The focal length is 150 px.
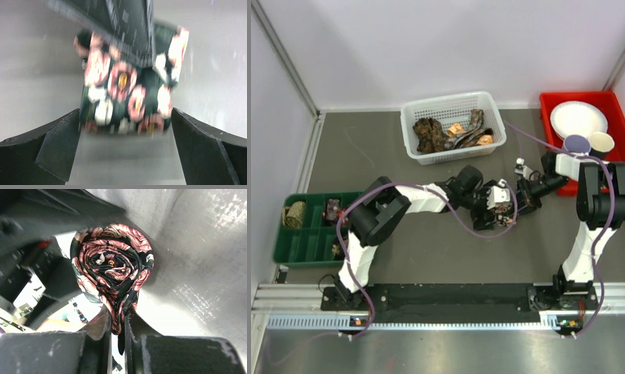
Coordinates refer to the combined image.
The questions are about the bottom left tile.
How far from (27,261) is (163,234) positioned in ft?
0.445

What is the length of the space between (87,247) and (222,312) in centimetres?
11.3

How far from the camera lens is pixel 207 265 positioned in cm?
9.1

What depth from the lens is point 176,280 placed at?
12.0 centimetres

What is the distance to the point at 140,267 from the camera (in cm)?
12.9

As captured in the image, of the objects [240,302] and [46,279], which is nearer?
[240,302]

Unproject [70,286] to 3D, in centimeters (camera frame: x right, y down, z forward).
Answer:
(-6.5, 0.5, 18.4)

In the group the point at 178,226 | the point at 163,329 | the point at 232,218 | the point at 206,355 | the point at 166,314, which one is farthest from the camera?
the point at 163,329

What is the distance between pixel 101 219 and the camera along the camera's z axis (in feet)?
0.377

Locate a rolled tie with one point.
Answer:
[111, 268]

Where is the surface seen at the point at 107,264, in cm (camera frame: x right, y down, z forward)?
(-1.4, -1.7, 13.6)

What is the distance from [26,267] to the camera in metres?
0.153

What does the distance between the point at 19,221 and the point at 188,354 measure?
10.9 centimetres

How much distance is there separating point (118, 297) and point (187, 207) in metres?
0.078

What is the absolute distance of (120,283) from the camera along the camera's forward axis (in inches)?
5.17

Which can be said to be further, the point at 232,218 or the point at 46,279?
the point at 46,279

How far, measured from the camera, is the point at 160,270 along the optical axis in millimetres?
129

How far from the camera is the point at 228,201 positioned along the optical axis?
6.6 cm
